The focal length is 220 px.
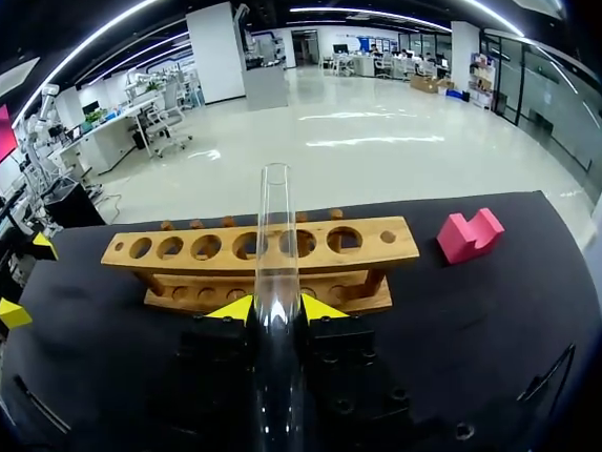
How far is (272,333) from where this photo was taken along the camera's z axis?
88mm

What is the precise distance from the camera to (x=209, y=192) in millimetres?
1711

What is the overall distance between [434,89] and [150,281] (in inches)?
246.17

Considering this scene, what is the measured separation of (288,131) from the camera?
8.169ft

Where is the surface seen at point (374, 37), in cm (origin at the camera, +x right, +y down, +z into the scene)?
(226.4, -532.6, 437.1)

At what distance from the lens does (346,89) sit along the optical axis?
3859mm

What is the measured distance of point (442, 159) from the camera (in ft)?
6.38

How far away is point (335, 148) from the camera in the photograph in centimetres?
212.9

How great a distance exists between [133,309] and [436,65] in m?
7.21

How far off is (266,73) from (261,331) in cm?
371.8

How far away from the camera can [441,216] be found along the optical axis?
0.846 feet

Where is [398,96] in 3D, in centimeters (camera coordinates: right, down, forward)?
(202.4, -256.2, 360.0)

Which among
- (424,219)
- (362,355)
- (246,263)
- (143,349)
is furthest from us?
(424,219)

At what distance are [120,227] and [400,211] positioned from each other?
1.409 feet

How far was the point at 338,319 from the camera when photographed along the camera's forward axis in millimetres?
82

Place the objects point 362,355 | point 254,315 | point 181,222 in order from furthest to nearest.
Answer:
point 181,222 > point 254,315 > point 362,355

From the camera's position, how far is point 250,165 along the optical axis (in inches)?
77.81

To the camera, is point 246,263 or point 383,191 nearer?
point 246,263

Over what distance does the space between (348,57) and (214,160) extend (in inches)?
194.17

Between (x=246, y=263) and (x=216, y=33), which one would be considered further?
(x=216, y=33)

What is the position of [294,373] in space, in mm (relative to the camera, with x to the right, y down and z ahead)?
(-1, 61, 77)

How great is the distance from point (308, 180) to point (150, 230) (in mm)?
1568

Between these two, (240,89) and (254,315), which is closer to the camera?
(254,315)
